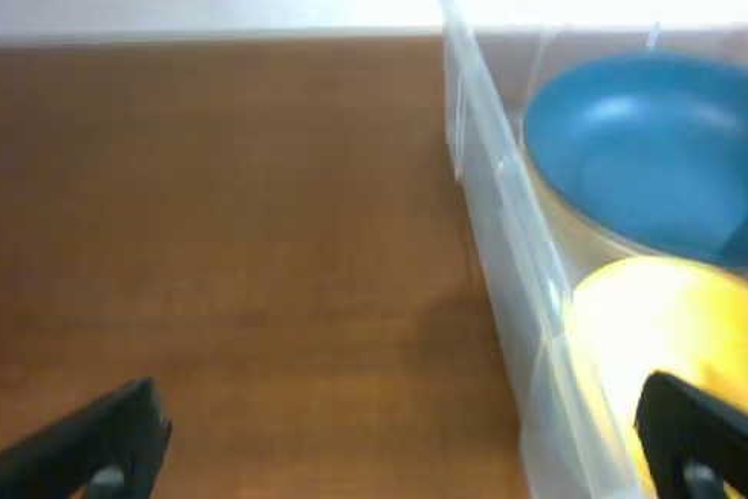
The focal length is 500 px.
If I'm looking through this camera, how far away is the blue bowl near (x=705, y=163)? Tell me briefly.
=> Maybe 35.9 centimetres.
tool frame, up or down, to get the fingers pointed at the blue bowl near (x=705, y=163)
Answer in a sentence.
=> It's down in the gripper's frame.
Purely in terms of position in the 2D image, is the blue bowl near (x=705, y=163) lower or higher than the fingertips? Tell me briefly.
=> The blue bowl near (x=705, y=163) is higher in the 2D image.
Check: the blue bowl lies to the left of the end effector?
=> no
